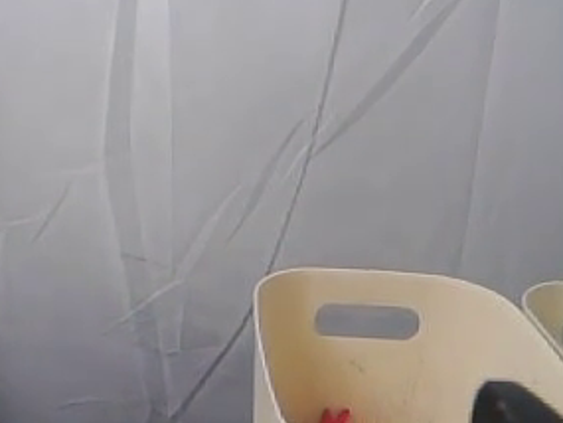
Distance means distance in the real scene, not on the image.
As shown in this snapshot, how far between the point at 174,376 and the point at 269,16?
0.34 m

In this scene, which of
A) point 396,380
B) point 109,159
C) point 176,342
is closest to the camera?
point 396,380

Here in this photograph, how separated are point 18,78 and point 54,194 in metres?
0.10

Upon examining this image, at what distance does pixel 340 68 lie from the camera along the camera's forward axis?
77.9cm

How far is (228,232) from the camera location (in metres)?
0.83

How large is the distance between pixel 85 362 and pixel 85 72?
27.3 cm

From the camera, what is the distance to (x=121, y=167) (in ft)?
2.60

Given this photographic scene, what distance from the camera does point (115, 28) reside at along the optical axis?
74.6cm

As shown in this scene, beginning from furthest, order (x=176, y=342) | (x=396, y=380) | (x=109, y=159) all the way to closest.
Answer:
(x=176, y=342) > (x=109, y=159) > (x=396, y=380)

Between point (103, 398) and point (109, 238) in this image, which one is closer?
point (109, 238)

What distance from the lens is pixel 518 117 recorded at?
821 millimetres

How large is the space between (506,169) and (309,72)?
19.3 cm

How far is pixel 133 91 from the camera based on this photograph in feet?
2.52

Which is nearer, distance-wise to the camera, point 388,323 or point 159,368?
point 388,323

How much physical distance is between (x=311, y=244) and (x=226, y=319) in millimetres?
102

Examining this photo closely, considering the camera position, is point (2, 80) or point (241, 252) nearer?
point (2, 80)

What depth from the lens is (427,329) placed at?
0.72 m

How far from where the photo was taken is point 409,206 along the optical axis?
83.9 cm

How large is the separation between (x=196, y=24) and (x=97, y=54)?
0.08 meters

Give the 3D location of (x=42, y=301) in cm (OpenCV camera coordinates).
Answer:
(-21.0, 7.9, 84.4)

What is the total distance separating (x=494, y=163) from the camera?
0.83 metres

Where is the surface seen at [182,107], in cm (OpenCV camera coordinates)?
(-7.9, -8.3, 77.6)

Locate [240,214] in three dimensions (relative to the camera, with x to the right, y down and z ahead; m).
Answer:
(-0.035, 0.002, 0.820)
